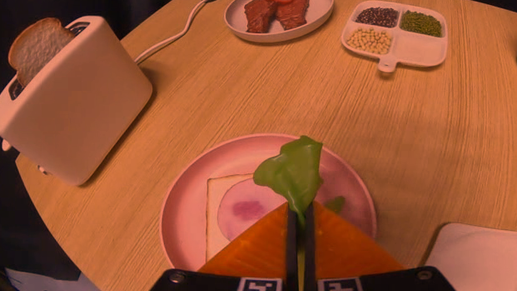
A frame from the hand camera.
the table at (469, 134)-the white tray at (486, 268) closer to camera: white tray
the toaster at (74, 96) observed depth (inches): 11.2
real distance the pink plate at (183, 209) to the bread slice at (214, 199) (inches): 1.7
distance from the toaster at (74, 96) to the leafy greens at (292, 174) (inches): 11.6
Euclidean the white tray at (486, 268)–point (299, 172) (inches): 8.6
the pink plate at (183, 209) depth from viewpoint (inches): 10.9
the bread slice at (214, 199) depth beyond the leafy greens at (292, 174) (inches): 4.3
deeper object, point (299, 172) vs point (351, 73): point (351, 73)
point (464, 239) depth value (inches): 7.3
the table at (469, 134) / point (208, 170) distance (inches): 11.5
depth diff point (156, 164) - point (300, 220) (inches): 8.6
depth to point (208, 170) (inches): 11.6
